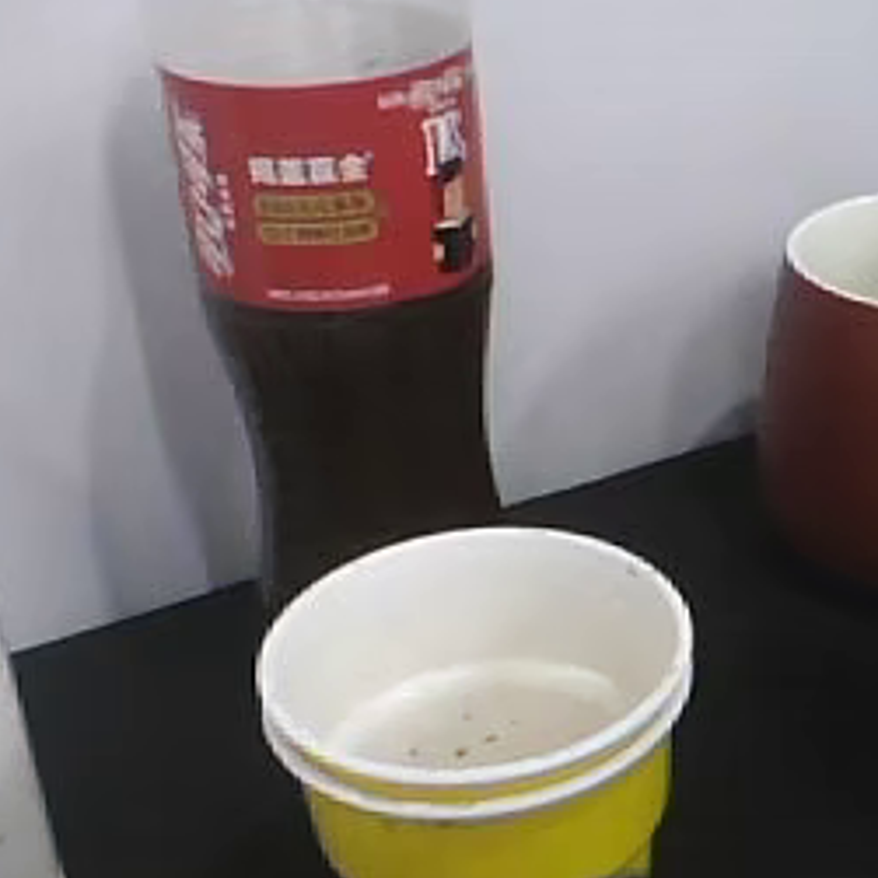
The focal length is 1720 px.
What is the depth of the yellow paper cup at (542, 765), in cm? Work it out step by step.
Real size ≈ 6.0 cm
Opposite edges: (325, 854), (685, 708)
Size in the image = √((685 - 325)² + (854 - 708)²) = 388 px
Distance = focal length × real size / size in the image = 1720 × 6.0 / 388 = 26.6 cm
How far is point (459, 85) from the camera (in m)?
0.317
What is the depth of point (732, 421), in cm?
48.7
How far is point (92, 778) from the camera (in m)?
0.369
